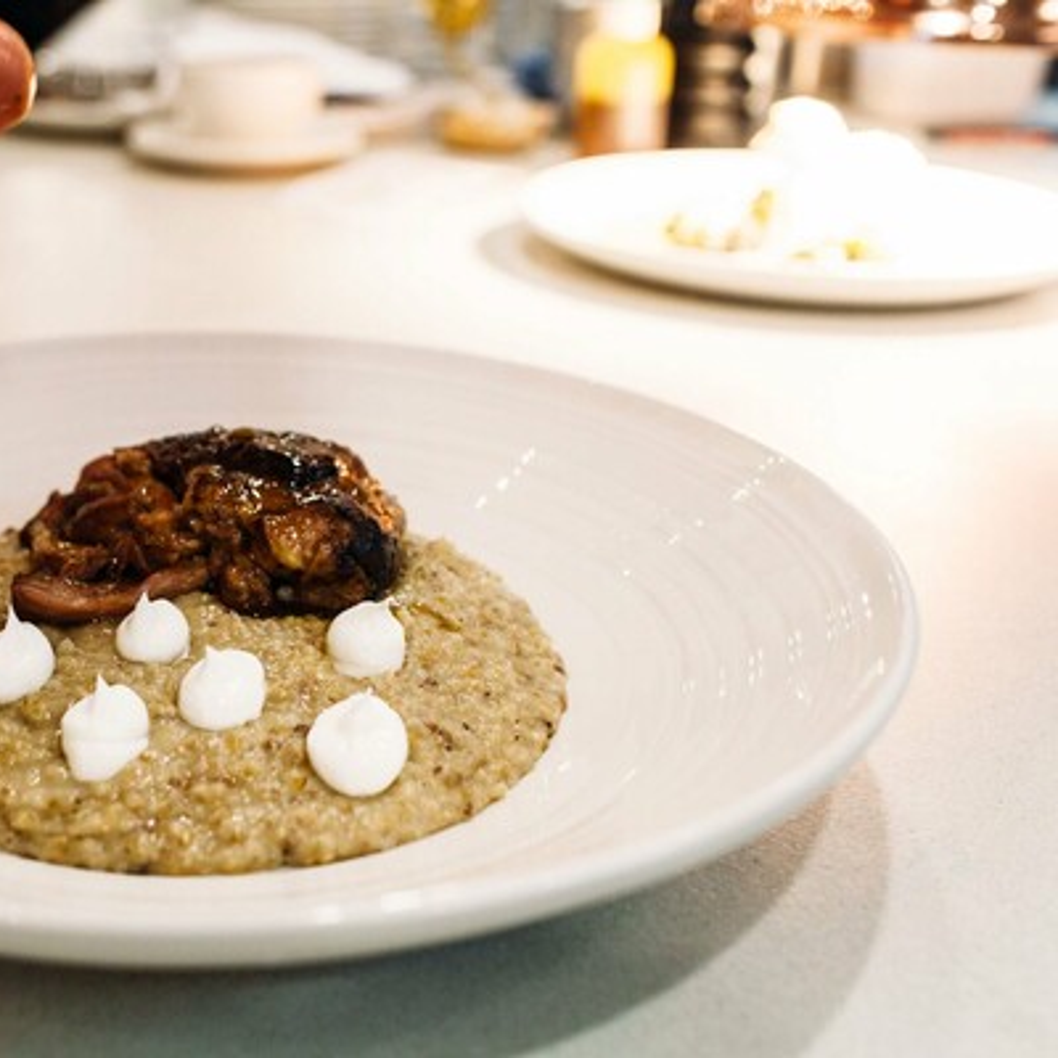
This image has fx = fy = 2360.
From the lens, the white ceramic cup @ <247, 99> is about 1.3 metres away.
